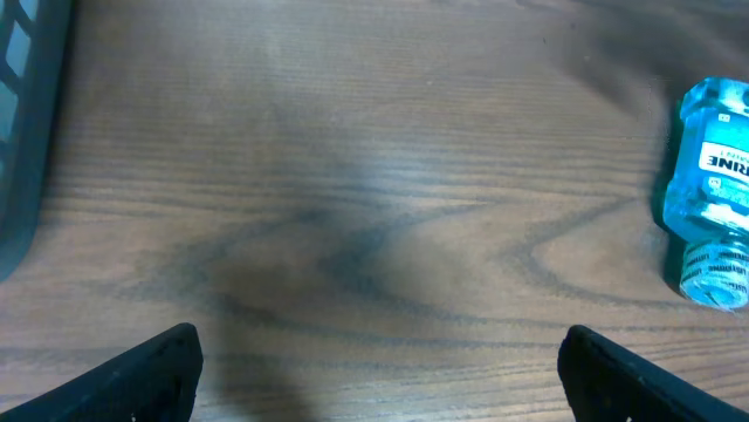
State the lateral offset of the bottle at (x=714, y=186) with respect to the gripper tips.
21.4 cm to the right
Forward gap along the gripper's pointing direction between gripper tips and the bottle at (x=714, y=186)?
15.1 cm
